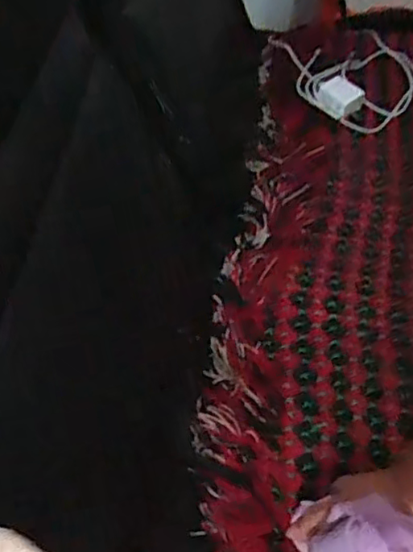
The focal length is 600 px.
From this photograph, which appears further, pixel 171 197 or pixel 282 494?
pixel 171 197

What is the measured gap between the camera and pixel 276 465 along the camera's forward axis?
60.8 cm

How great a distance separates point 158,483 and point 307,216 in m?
0.411

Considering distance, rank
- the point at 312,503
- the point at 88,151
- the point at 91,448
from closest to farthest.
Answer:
1. the point at 312,503
2. the point at 91,448
3. the point at 88,151

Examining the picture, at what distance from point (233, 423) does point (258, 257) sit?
8.99 inches

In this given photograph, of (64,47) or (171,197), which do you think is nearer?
(64,47)

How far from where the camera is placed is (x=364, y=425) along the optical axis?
64.2 cm

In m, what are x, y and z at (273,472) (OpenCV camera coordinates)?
(0.067, 0.198, 0.602)

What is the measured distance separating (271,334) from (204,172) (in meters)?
0.256

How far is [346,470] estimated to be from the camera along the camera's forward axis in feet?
2.007

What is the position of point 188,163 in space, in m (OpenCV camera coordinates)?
(-0.025, -0.146, 0.813)

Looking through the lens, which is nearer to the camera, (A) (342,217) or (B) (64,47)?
(B) (64,47)

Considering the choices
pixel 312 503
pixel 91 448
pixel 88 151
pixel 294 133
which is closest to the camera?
pixel 312 503

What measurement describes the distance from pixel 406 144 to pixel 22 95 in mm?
576

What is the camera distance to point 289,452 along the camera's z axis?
0.619 meters

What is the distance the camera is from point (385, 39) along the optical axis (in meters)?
1.061

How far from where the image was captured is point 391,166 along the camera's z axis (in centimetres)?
91.0

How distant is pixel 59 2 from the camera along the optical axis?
0.776 m

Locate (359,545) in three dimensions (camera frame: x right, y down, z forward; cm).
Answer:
(12.6, 22.3, 49.7)

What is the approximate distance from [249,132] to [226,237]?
175 millimetres

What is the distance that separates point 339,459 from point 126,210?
41.1 centimetres

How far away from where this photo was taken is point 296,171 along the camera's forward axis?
2.781 ft

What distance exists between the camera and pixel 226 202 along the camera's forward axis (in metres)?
0.883
